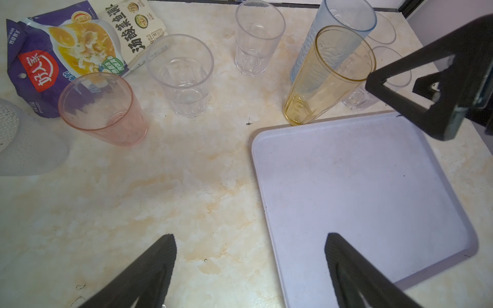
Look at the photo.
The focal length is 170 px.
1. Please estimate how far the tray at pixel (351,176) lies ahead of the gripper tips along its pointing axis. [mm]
Something like 193 mm.
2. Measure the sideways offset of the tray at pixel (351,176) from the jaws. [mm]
189 mm right, roughly.
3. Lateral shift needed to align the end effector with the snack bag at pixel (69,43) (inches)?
Just about 11.5 in left.
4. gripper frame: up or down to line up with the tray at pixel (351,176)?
Move the gripper down.
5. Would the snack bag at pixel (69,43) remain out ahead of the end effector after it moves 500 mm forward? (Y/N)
N
